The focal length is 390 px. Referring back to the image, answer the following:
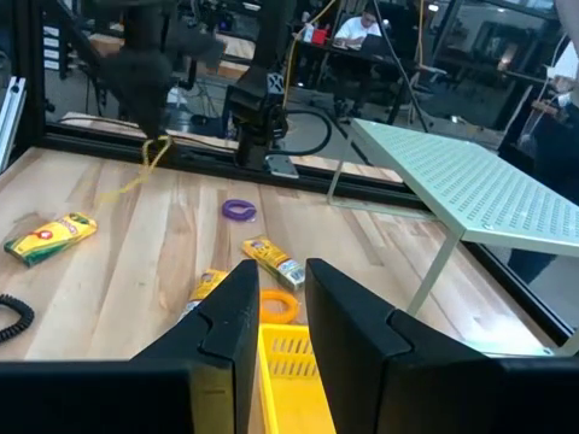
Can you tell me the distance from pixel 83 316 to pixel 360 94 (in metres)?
3.72

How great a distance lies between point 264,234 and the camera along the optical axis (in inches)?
21.78

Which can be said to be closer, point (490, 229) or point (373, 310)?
point (373, 310)

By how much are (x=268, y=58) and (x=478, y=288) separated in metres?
0.46

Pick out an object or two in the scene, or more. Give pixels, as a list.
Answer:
- band (148,159)

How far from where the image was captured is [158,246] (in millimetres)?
464

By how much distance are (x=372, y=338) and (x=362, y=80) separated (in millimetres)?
3912

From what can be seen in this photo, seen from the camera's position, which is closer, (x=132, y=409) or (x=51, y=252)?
(x=132, y=409)

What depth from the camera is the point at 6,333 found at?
30.0 centimetres

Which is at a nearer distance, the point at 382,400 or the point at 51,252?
the point at 382,400

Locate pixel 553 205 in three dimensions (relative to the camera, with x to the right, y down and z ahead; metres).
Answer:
(0.312, -0.014, 0.492)

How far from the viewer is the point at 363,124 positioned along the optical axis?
24.26 inches

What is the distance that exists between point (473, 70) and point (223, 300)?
4.26 metres

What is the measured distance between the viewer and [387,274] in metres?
0.55

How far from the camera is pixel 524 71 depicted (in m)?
3.75

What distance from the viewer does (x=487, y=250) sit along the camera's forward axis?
2.203 ft

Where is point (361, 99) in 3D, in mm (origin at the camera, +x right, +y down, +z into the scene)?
(667, -1110, 3766)

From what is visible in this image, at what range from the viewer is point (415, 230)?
0.70 metres
